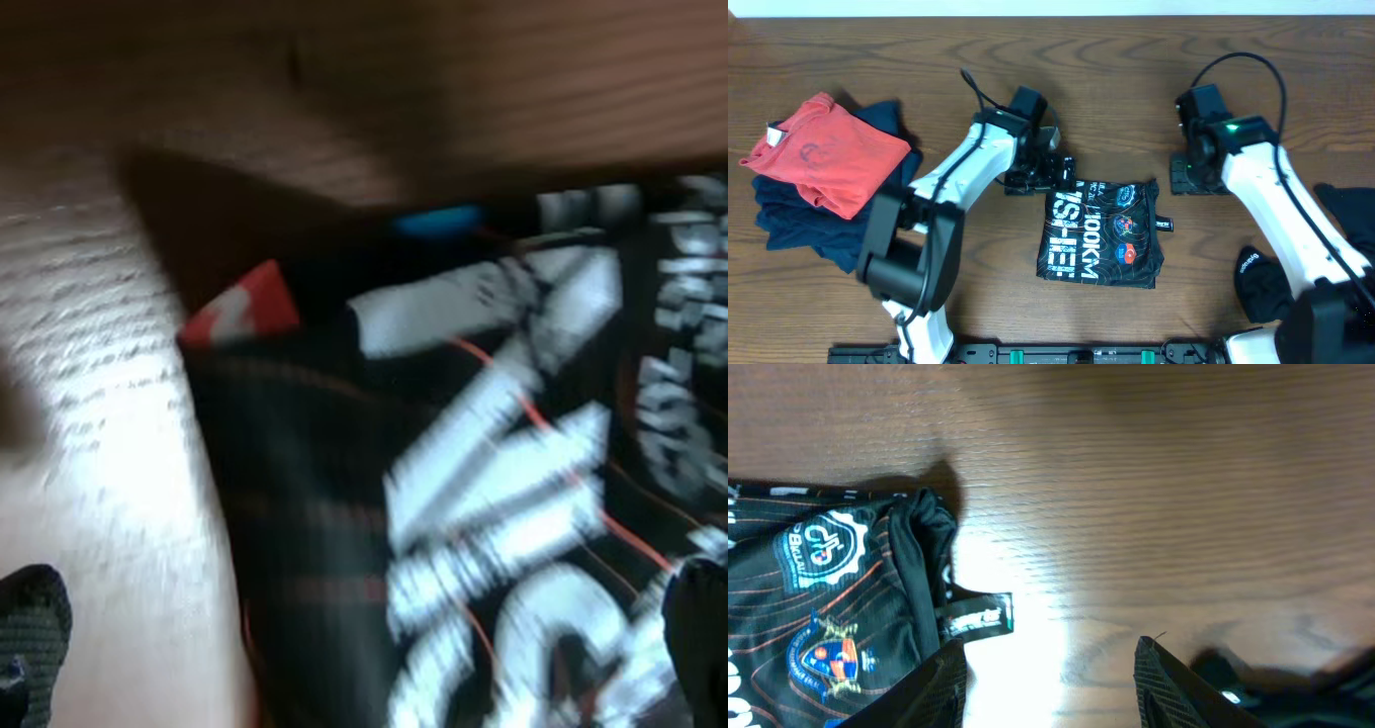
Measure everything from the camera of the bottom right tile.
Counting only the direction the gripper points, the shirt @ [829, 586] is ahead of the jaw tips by 8.3 cm.
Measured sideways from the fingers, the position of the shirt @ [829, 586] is 12.3 cm left.
